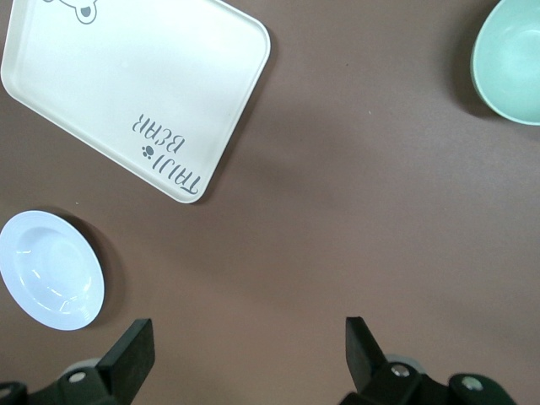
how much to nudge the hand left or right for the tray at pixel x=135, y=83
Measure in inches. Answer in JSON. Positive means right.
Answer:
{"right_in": -7.2}
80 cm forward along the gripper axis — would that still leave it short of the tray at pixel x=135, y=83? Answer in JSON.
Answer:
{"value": false}
